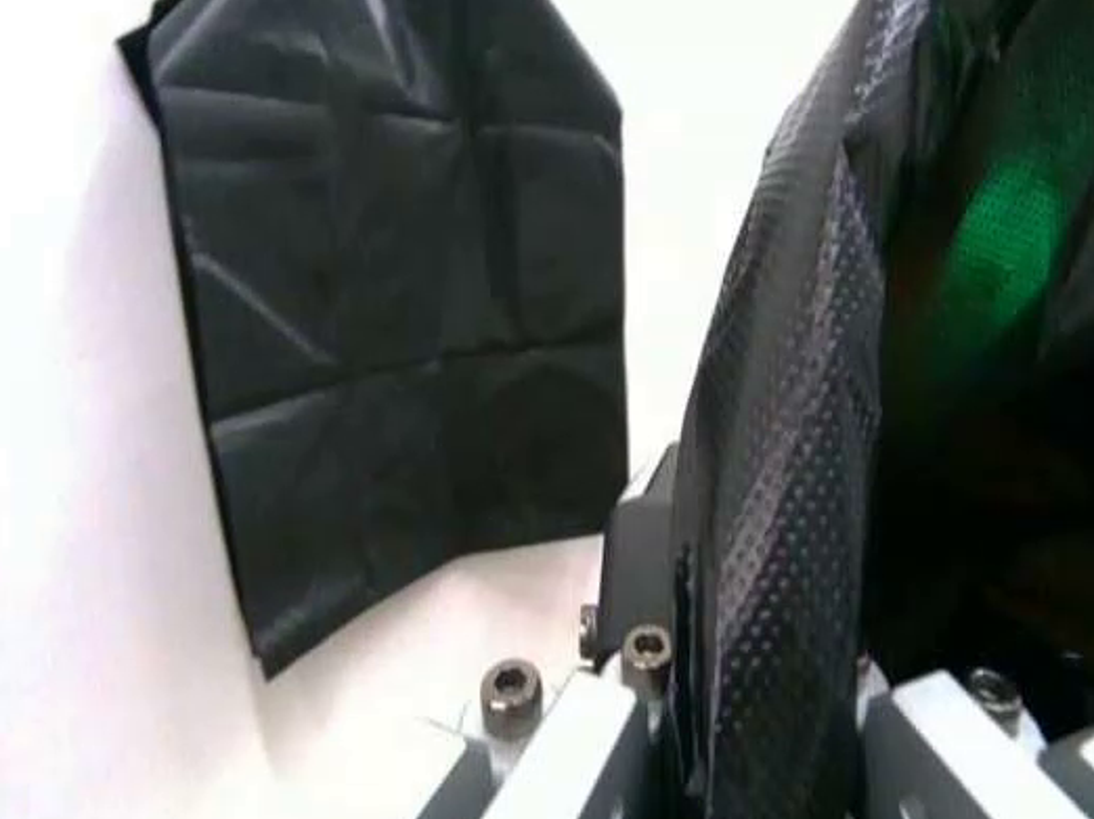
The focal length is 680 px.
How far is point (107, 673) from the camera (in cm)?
36.5
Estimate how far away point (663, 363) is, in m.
0.650
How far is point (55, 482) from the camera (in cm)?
33.9
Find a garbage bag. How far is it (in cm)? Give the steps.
Location: (392, 147)
Opposite edges: (192, 335), (621, 246)
Size in the image = √((621 − 192)² + (335 − 246)²) = 438 px
Real size ≈ 28.6 cm
Depth = focal length × real size / size in the image = 680 × 28.6 / 438 = 44.4 cm
